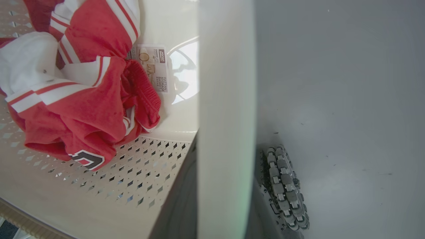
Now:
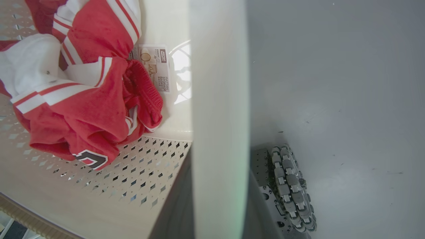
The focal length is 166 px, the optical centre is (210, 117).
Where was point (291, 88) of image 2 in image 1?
[287, 91]
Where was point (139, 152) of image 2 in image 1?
[136, 153]
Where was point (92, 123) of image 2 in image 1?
[89, 123]
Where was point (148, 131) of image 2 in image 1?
[145, 132]
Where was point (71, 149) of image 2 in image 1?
[67, 149]
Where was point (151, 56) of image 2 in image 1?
[149, 56]
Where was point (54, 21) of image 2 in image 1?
[51, 19]
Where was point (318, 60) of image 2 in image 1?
[313, 64]
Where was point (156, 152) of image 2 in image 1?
[153, 153]
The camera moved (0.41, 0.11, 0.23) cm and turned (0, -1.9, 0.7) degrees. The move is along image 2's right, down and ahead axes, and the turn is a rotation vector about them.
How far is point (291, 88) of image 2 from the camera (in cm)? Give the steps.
In image 1: (287, 91)
Lens distortion: small
With the camera's turn undone = (287, 91) rotated by (0, 1.9, -0.7) degrees = (293, 90)
Disparity in x = 293 - 291 = 2 px, too small to triangulate
Depth ≈ 19.4 cm
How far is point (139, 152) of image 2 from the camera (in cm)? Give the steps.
In image 1: (136, 153)
Lens distortion: small
With the camera's turn undone = (136, 153) rotated by (0, 1.9, -0.7) degrees = (143, 153)
Disparity in x = 143 - 139 = 4 px, too small to triangulate
Depth ≈ 21.4 cm
